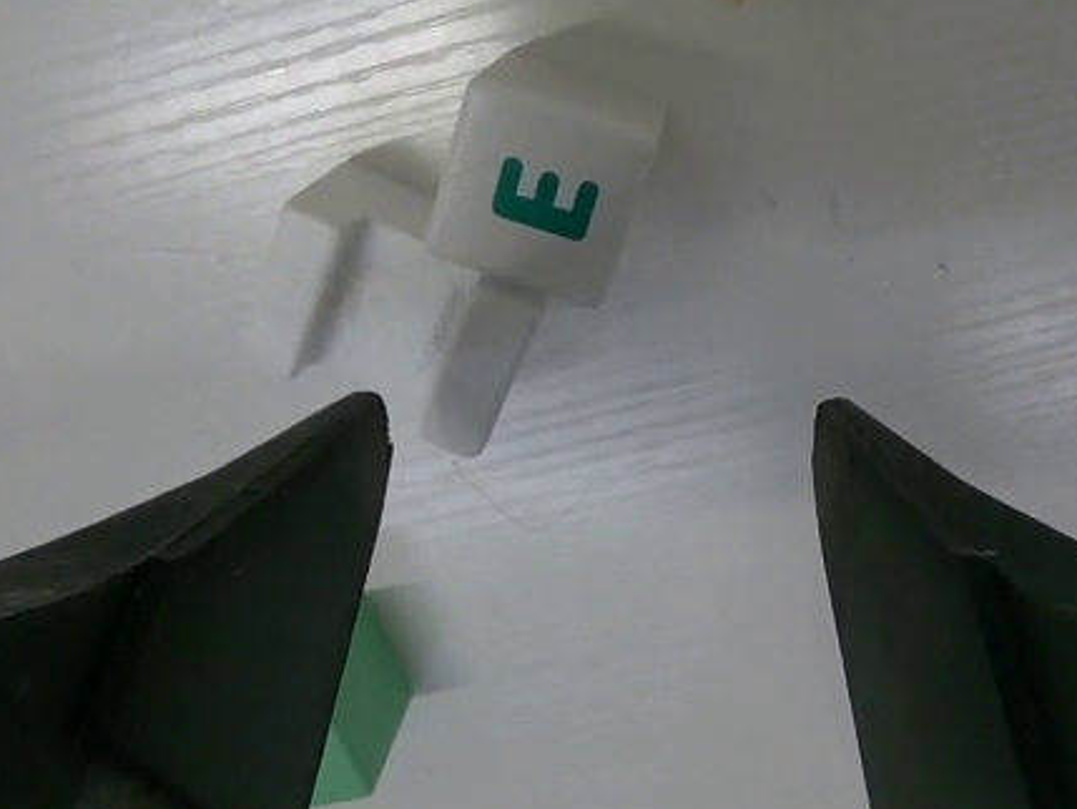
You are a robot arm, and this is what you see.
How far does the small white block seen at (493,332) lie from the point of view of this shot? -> Approximately 6.4 in
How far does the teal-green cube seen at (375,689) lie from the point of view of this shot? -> Approximately 8.2 in
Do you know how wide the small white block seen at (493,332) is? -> Approximately 0.5 in
